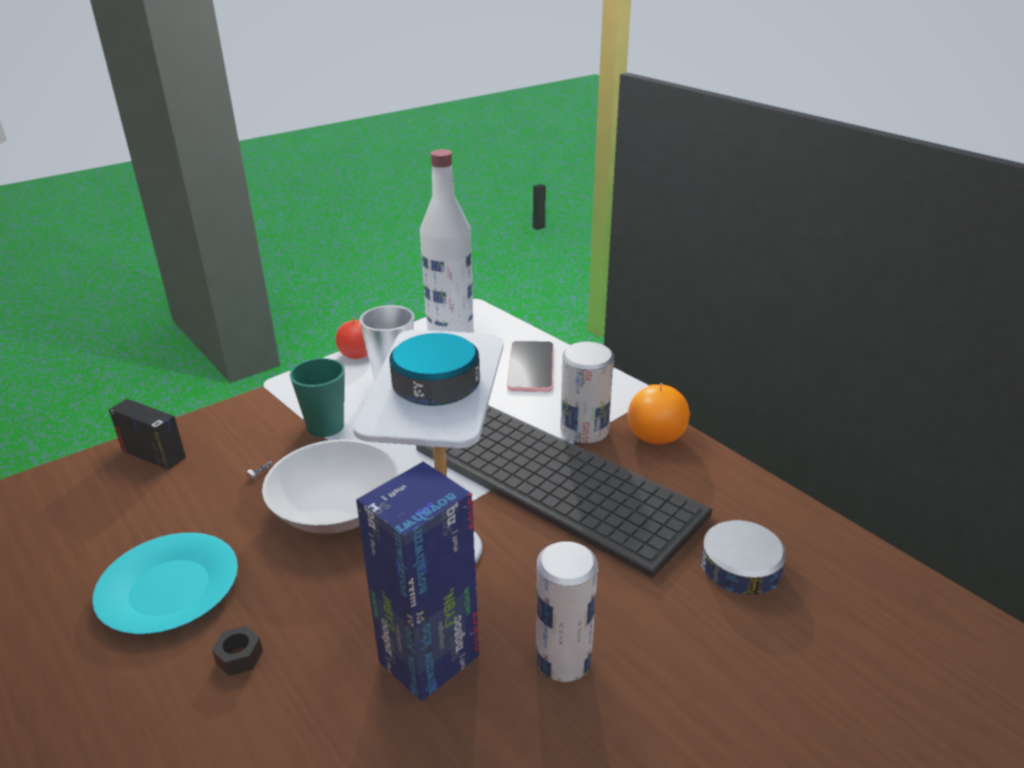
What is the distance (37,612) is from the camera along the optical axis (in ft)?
2.771

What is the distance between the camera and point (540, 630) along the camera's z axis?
29.33 inches

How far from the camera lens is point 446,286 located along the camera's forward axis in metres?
1.240

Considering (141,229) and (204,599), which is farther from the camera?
(141,229)

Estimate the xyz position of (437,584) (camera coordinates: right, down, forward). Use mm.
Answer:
(-64, 171, 698)

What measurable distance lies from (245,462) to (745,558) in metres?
0.626

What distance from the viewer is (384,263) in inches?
144.35

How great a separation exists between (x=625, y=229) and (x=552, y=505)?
72.9 centimetres

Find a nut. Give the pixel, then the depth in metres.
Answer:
(240, 658), 0.769 metres

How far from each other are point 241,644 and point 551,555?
0.328 meters

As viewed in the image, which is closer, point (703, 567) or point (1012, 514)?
point (703, 567)

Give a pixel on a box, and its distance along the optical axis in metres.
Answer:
(421,576), 0.677 metres

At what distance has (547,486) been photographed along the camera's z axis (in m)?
0.982

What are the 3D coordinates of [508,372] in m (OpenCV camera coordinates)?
(-0.005, -0.017, 1.222)

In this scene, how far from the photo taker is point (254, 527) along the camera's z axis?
0.951m

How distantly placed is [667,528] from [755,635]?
15.3cm

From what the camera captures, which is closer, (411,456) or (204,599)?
(204,599)

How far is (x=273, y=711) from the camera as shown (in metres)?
0.743

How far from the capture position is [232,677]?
775 mm
